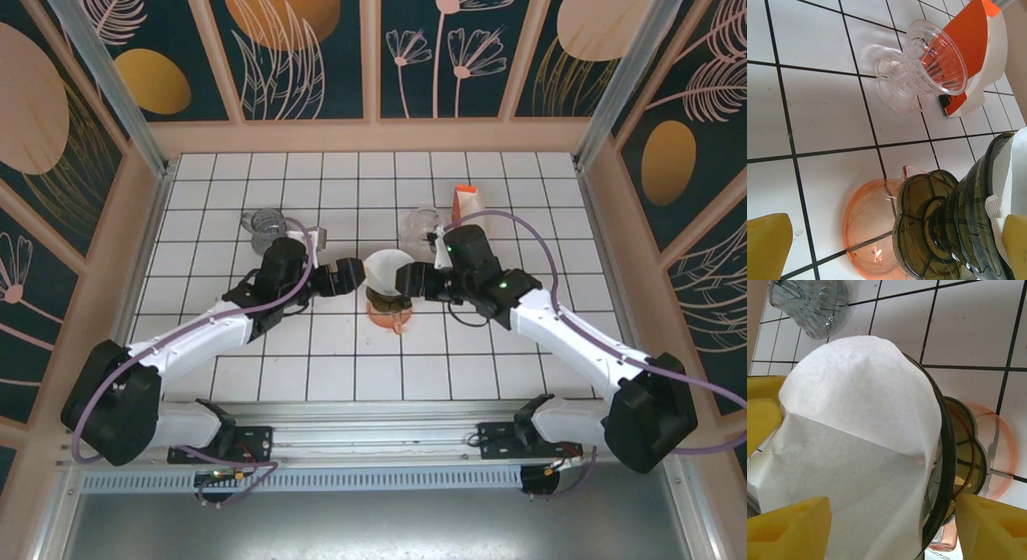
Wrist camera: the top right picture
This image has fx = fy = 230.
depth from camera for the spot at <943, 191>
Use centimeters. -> 19.5 centimeters
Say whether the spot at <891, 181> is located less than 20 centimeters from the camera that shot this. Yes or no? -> No
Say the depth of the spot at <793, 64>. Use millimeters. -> 258 millimeters
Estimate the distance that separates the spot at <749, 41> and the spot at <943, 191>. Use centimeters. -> 24.0 centimeters
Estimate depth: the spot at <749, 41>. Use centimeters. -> 23.7 centimeters
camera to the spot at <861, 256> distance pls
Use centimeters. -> 22.8 centimeters
